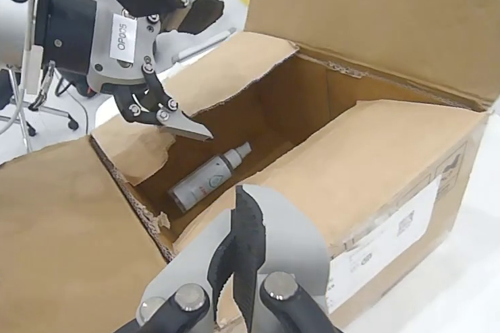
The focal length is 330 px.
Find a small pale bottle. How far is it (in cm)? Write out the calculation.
Position in the image: (206, 180)
Endpoints: (175, 203), (249, 144)
Size in the image = √((249 − 175)² + (203 − 144)²) = 95 px
True size ≈ 12.1 cm
Distance from the camera = focal length × true size ÷ size in the image = 330 × 12.1 ÷ 95 = 42.0 cm
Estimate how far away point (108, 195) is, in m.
0.264
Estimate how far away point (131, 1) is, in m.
0.178
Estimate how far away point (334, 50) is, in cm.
30.3
